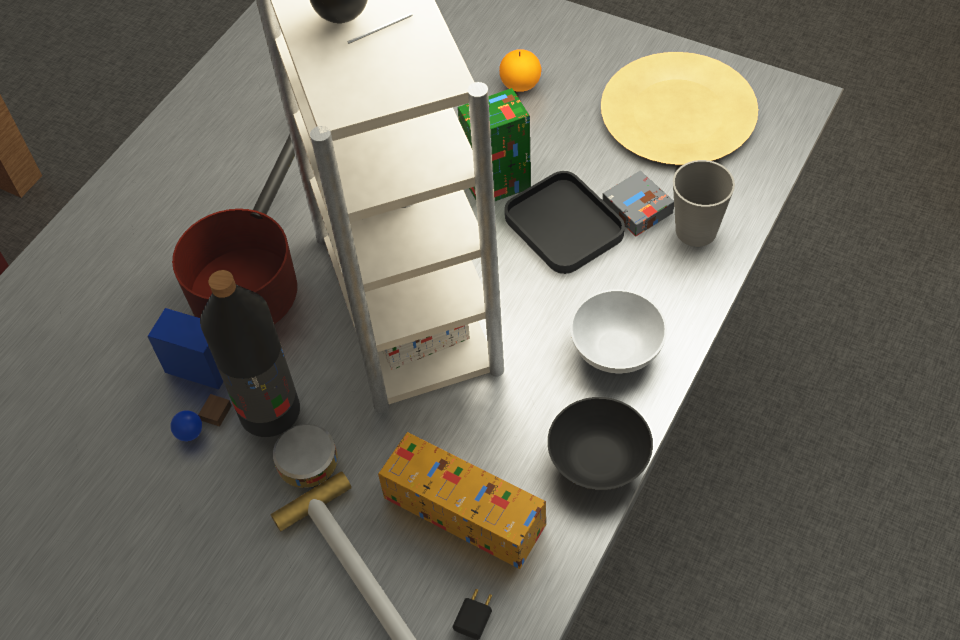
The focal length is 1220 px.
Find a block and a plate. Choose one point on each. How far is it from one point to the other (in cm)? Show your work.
Block: pixel (215, 410), depth ≈ 171.9 cm
Plate: pixel (679, 108), depth ≈ 202.4 cm
Gap in the image plane ≈ 85.4 cm
Depth gap = 202.4 − 171.9 = 30.5 cm
Distance = √(gap in the image plane² + depth gap²) = √(85.4² + 30.5²) = 90.7 cm
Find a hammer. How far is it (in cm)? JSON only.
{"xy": [343, 549], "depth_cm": 157.7}
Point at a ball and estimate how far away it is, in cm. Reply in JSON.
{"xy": [186, 425], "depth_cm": 167.9}
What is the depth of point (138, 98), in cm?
328.5
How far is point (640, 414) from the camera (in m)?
1.652
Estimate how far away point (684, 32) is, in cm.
332.9
